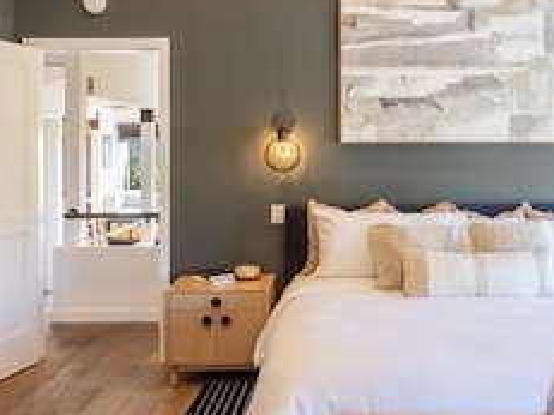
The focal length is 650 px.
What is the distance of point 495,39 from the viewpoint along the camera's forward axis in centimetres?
414

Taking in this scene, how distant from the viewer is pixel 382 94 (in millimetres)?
4265

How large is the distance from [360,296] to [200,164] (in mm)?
1691

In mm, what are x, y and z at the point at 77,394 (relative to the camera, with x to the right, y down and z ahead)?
(-1119, 1060, 4092)

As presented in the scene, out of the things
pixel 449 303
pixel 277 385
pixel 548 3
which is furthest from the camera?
pixel 548 3

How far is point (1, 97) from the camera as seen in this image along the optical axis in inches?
167

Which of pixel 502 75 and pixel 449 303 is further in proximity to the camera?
pixel 502 75

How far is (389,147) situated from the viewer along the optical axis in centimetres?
435

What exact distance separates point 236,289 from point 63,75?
3.76m

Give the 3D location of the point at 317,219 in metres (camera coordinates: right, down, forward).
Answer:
(0.28, 0.06, 4.12)

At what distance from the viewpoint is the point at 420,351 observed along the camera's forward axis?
254 cm

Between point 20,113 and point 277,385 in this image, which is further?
point 20,113

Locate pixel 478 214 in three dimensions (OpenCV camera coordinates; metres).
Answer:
(1.35, 0.04, 4.16)

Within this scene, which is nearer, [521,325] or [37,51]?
[521,325]

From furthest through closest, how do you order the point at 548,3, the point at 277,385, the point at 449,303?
the point at 548,3 → the point at 449,303 → the point at 277,385

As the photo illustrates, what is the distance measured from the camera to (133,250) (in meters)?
5.68

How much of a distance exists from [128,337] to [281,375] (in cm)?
294

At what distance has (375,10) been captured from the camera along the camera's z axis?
166 inches

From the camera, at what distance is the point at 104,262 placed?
572 cm

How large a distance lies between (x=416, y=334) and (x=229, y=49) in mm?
2544

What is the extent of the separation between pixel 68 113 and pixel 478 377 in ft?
17.3

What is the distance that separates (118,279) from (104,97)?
7.15ft

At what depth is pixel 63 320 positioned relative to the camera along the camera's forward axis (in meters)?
5.74
